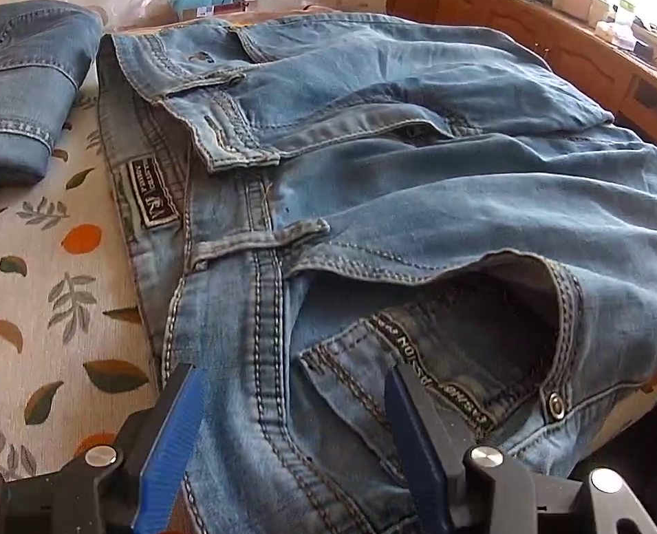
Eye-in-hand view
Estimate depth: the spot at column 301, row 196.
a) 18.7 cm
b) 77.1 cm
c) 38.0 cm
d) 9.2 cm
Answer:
a
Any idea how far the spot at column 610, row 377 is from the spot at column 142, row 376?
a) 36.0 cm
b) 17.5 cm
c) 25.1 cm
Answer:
b
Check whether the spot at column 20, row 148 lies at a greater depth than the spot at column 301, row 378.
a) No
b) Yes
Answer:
b
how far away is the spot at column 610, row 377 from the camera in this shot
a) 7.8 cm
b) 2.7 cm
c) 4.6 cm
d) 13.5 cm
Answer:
d
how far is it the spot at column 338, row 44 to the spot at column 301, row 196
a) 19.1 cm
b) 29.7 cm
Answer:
a
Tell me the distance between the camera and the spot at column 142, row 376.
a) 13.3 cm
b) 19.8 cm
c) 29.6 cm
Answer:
a
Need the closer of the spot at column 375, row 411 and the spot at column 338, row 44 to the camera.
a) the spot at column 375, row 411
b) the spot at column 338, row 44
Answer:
a
